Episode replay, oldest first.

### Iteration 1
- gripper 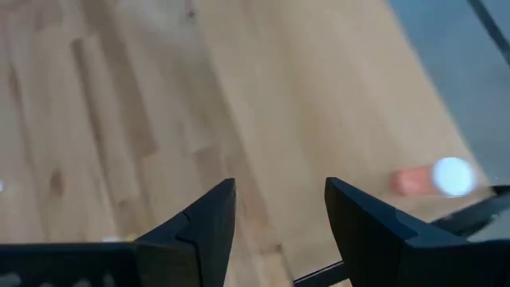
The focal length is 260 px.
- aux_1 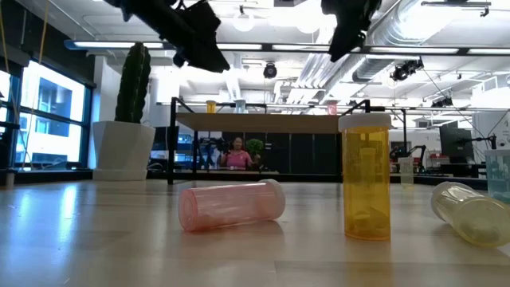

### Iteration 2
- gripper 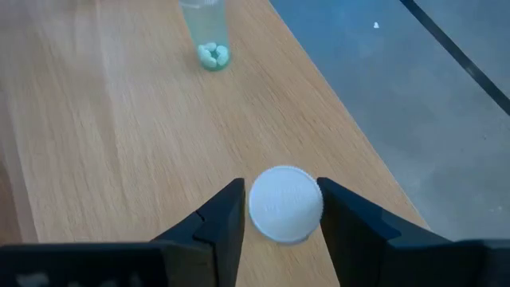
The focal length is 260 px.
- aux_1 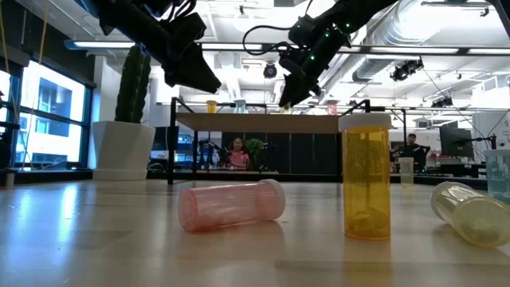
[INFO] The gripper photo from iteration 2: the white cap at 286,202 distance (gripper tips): 20 mm
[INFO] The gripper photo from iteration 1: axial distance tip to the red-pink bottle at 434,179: 60 mm
